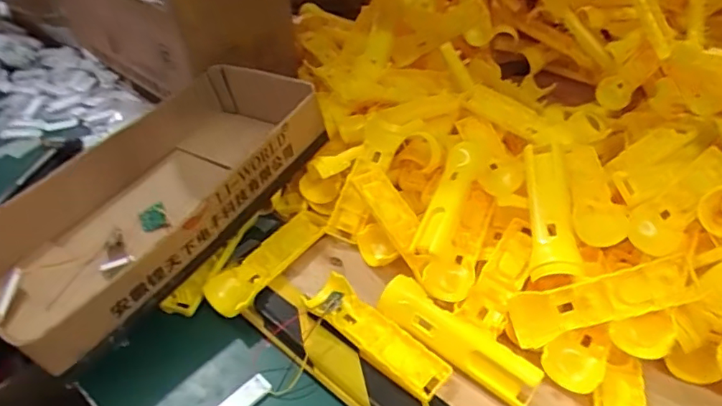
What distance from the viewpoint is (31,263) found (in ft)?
1.974

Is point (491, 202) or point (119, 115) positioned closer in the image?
point (491, 202)

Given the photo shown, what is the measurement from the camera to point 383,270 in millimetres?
585

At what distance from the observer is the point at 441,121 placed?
72.9 cm

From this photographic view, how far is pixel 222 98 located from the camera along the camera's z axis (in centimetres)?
74.3

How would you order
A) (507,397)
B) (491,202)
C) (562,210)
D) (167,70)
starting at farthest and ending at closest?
(167,70) > (491,202) > (562,210) > (507,397)

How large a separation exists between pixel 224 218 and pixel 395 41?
418mm

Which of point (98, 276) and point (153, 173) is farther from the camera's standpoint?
point (153, 173)

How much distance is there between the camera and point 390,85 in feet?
2.460

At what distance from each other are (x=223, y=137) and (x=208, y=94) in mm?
85

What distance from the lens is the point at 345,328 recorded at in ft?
1.698

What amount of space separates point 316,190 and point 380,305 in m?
0.199

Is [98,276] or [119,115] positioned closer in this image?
[98,276]

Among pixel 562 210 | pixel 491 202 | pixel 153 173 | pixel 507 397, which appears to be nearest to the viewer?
pixel 507 397

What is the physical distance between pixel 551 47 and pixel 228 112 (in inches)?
23.48

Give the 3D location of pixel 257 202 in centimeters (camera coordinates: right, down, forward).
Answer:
(-12.1, 0.0, 61.3)

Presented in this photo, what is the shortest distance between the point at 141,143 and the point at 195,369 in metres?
0.329

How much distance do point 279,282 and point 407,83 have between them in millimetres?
375

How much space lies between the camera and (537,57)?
0.932 metres

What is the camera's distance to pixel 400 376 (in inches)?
19.08

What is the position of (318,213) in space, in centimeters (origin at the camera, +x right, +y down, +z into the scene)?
(-5.3, 1.3, 64.9)

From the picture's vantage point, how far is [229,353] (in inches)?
20.67

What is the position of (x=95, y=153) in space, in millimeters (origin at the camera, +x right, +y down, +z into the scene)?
(-344, -65, 679)
